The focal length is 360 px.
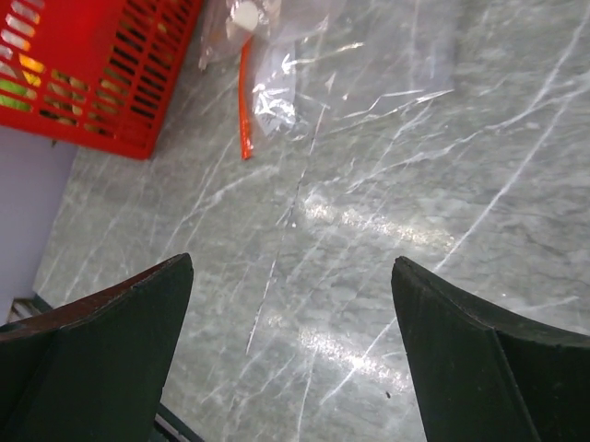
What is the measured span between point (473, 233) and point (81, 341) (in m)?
0.287

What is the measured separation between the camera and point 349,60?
1.281ft

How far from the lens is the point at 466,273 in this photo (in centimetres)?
29.1

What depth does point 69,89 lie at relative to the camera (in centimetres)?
41.5

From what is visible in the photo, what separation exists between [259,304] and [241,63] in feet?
0.997

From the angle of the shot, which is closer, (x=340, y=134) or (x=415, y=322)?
(x=415, y=322)

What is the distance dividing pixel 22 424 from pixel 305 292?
0.306 meters

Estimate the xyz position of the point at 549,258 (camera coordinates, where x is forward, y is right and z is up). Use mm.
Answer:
(264, 183, -29)

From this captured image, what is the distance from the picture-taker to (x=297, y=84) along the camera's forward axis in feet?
1.388

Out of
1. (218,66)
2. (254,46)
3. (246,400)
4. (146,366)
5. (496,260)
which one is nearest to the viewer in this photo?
(146,366)

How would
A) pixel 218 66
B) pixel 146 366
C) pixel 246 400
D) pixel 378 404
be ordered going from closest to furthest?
pixel 146 366
pixel 378 404
pixel 246 400
pixel 218 66

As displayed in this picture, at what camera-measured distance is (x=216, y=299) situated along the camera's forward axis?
42.3 cm

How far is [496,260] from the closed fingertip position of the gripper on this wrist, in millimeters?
207

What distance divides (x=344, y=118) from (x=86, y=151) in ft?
1.684

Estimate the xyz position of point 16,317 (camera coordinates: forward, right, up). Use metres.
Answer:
(0.664, -0.529, -0.182)

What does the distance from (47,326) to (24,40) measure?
0.453 meters

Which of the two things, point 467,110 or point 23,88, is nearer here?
point 467,110

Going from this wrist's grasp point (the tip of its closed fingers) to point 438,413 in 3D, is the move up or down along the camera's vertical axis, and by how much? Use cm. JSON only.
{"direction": "down", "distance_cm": 3.5}

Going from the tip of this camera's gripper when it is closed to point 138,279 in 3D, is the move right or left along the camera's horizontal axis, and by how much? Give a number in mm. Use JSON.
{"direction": "left", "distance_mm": 46}

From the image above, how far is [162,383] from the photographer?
0.121 m

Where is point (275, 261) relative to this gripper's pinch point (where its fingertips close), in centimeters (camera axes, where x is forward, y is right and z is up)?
(24.1, -2.3, -2.8)

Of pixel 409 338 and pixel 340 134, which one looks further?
pixel 340 134

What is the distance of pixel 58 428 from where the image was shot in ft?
0.242

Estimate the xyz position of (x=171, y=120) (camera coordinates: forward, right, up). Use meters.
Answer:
(0.534, -0.192, 0.146)

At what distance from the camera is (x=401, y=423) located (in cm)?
29.5

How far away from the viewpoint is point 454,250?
0.300 m
